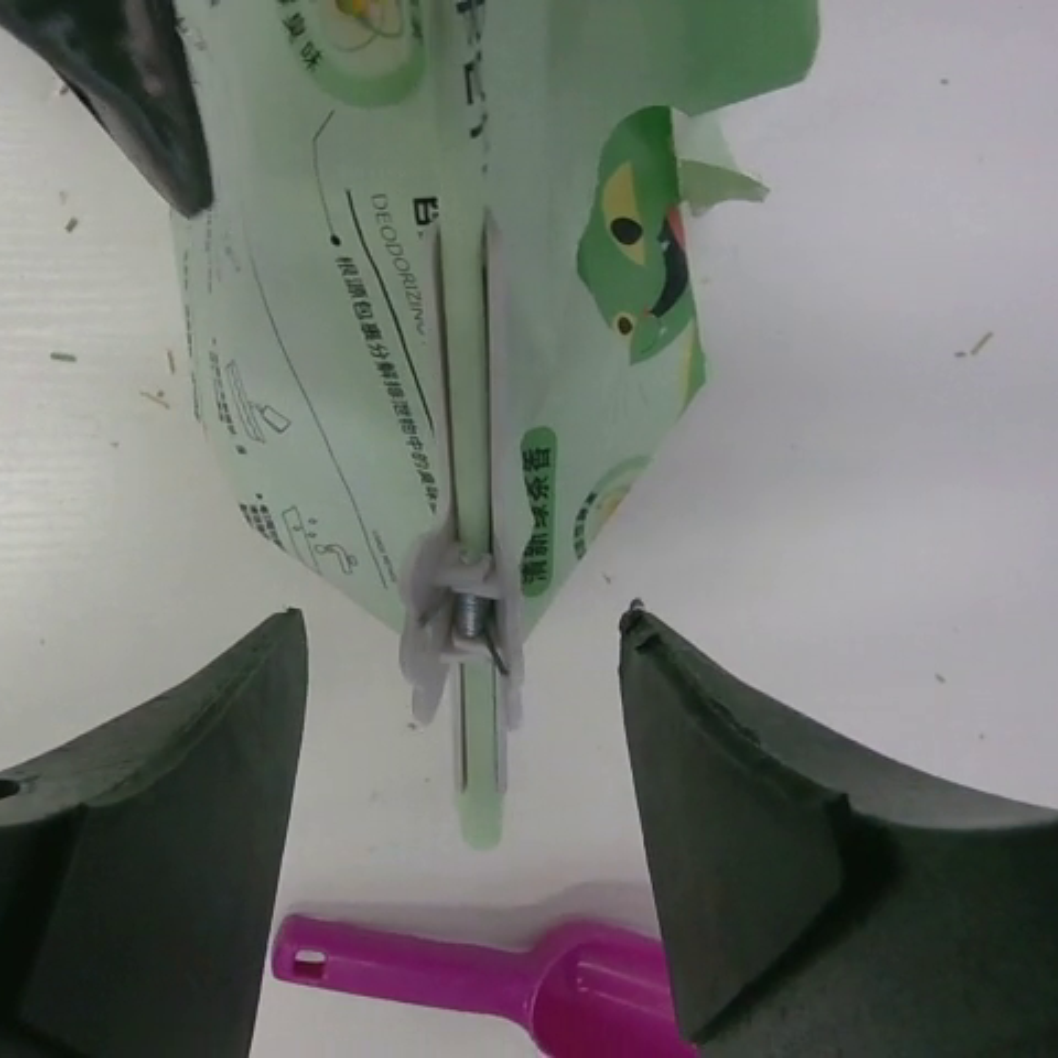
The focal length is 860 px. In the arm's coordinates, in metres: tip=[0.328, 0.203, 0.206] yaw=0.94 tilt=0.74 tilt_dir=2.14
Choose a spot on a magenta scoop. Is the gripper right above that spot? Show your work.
Magenta scoop: at (591, 992)
Going straight down, the gripper lands at: (432, 596)
Gap right in the picture ≈ 0.111 m
Gap up in the picture ≈ -0.231 m
Picture right, in the arm's axes = (cos(yaw), sin(yaw)) = (cos(0.94), sin(0.94)) = (0.590, 0.808)
Picture up, in the arm's axes = (-sin(yaw), cos(yaw)) = (-0.808, 0.590)
Move = gap right × picture right + gap up × picture up = 0.111 × (0.590, 0.808) + (-0.231) × (-0.808, 0.590) = (0.252, -0.047) m
Target = tip + move = (0.328, 0.203) + (0.252, -0.047) = (0.580, 0.156) m
Distance to move = √(0.252² + (-0.047)²) = 0.256 m
Lined up (within 0.02 m)? 0.256 ≥ 0.02, so no
